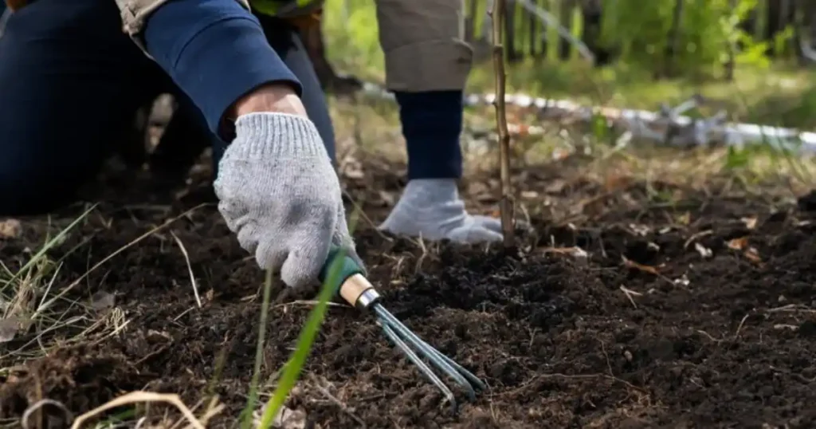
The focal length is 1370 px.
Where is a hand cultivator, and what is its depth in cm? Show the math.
Pixel: (398, 330)
Edge pixels: (327, 261), (475, 399)
Size in the image = √((475 − 327)² + (399 − 261)²) = 202 px
True size ≈ 17.5 cm
Distance = focal length × true size / size in the image = 1370 × 17.5 / 202 = 118.7 cm
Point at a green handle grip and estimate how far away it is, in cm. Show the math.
Pixel: (343, 268)
Edge pixels: (318, 279), (354, 260)
Size in the image = √((354 − 318)² + (279 − 260)²) = 41 px
True size ≈ 3.6 cm
Distance = focal length × true size / size in the image = 1370 × 3.6 / 41 = 120.3 cm
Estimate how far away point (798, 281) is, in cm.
141.4
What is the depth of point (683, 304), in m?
1.386
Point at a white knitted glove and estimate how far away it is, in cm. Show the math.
Pixel: (282, 196)
Edge pixels: (255, 112), (311, 281)
Size in the image = √((311 − 255)² + (281 − 112)²) = 178 px
True size ≈ 15.6 cm
Distance = focal length × true size / size in the image = 1370 × 15.6 / 178 = 120.1 cm
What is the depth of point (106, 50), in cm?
165.7
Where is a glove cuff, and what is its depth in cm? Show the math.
Pixel: (276, 137)
Edge pixels: (235, 135), (321, 139)
Size in the image = √((321 − 235)² + (139 − 135)²) = 86 px
True size ≈ 7.7 cm
Distance = focal length × true size / size in the image = 1370 × 7.7 / 86 = 122.7 cm
